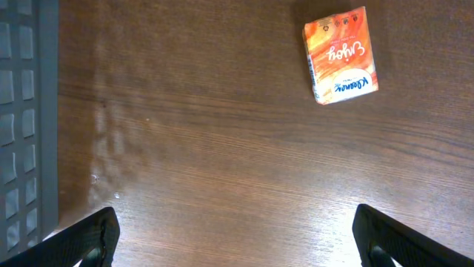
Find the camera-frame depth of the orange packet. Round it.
0.21 m

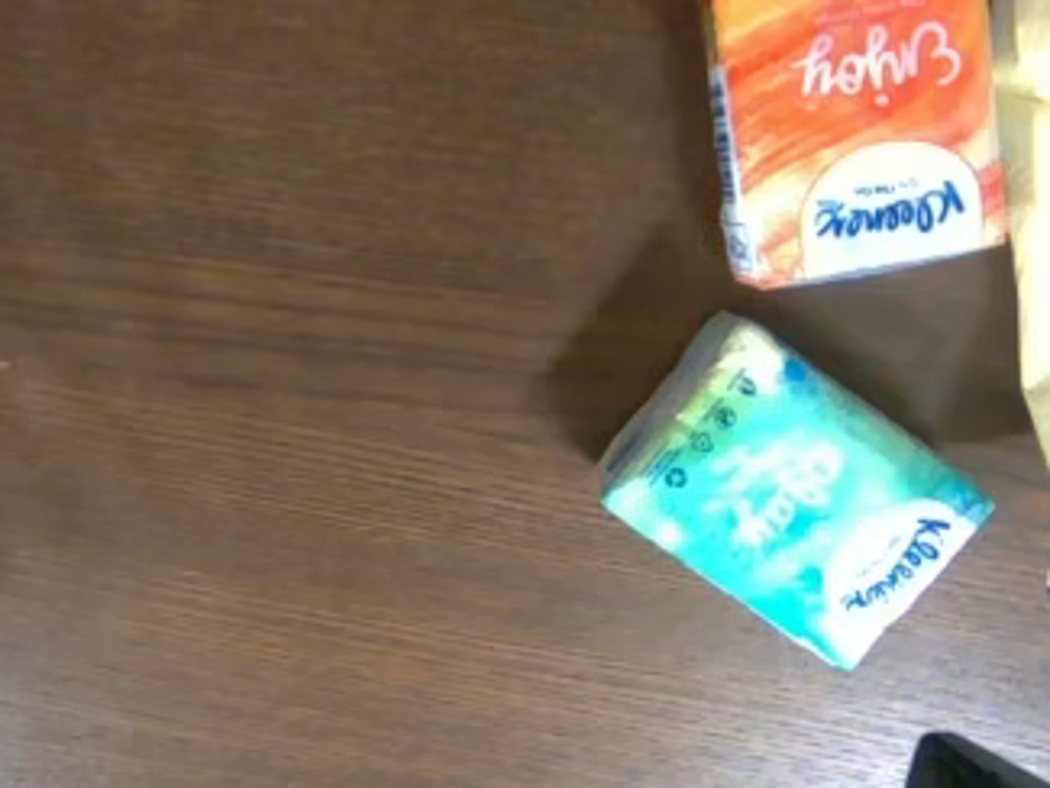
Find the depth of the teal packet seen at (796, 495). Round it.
0.24 m

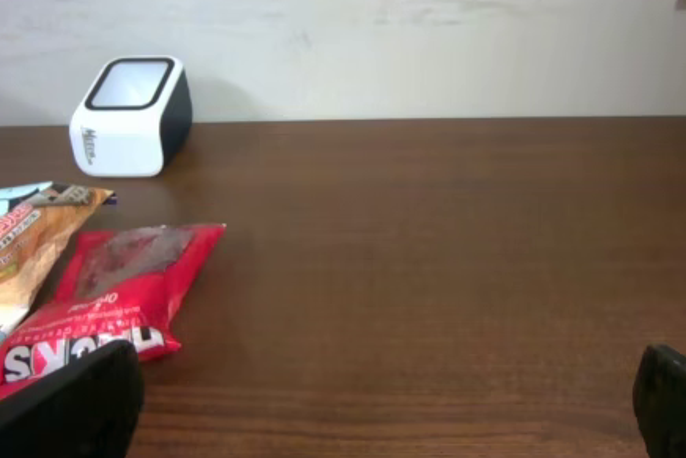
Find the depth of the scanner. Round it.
0.49 m

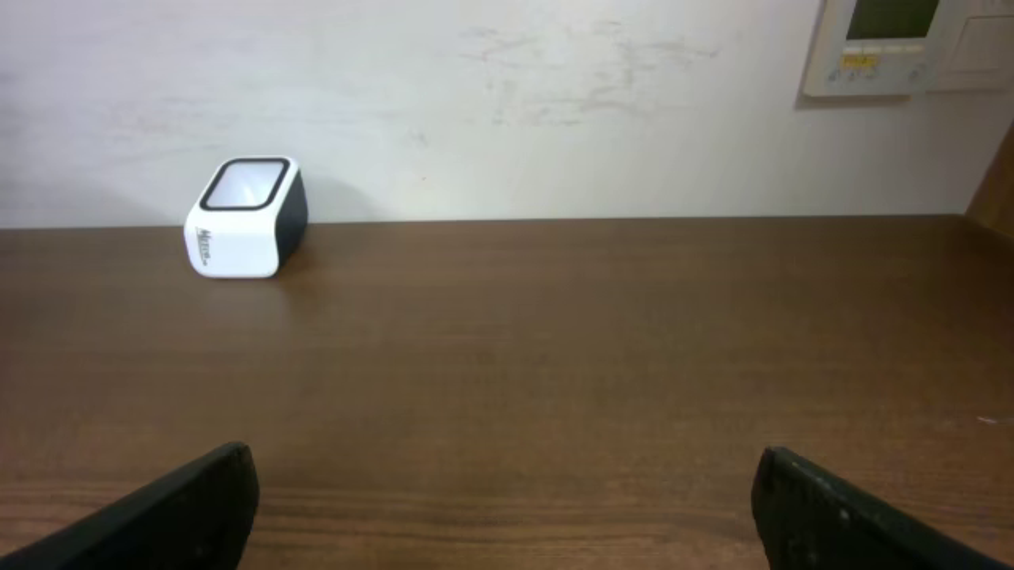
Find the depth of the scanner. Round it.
0.49 m

